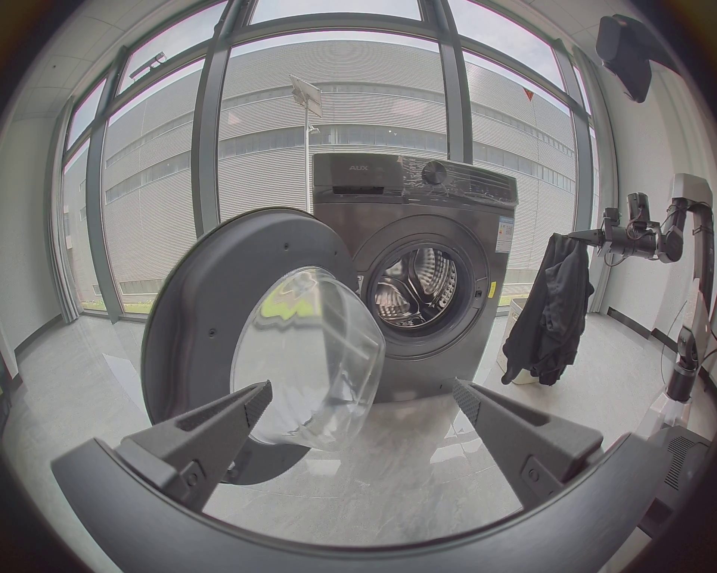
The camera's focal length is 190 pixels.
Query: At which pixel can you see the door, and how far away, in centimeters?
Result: (247,321), 18.7 cm
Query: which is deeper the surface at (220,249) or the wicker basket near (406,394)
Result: not in the image
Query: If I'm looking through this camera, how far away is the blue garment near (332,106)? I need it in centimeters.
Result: not in frame
